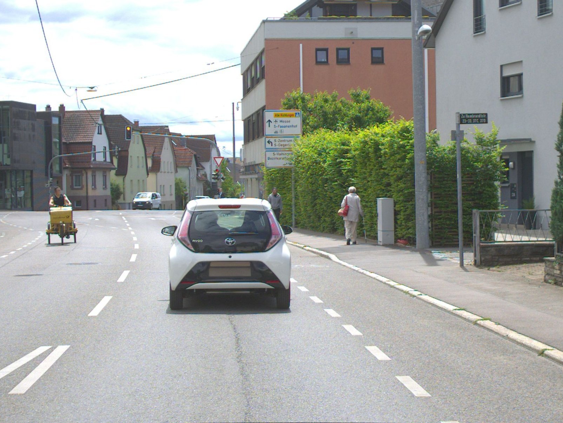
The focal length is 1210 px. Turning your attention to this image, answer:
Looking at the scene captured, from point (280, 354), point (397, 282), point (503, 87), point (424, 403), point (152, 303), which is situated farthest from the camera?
point (503, 87)

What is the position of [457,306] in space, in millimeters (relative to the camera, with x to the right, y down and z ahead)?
(2342, 1258, 16055)

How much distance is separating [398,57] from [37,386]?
56.4 m

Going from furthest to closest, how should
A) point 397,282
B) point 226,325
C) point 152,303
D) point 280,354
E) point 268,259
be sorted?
point 397,282 > point 152,303 > point 268,259 > point 226,325 > point 280,354

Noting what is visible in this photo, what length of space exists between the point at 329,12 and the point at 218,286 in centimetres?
5716

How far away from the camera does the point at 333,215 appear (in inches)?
1631

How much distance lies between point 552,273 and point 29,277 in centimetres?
961

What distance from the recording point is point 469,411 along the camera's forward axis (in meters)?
8.50

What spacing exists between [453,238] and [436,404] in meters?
20.4

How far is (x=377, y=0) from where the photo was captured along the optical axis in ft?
219

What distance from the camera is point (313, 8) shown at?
66.3 m

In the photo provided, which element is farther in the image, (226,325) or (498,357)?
(226,325)

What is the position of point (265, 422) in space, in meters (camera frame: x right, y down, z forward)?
(-0.11, 1.40, 8.05)

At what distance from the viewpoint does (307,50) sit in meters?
64.1

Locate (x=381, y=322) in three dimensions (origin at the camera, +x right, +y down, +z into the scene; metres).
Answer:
(1.21, 1.32, 14.53)

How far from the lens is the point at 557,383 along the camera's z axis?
32.2 ft

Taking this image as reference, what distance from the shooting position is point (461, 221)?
2894cm

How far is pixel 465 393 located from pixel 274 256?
6209 mm

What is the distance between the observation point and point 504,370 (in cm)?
1054

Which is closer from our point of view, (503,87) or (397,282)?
(397,282)

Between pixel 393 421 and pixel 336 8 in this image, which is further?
pixel 336 8

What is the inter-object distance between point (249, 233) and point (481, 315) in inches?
122

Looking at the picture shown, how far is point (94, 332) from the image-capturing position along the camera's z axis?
13.6 metres
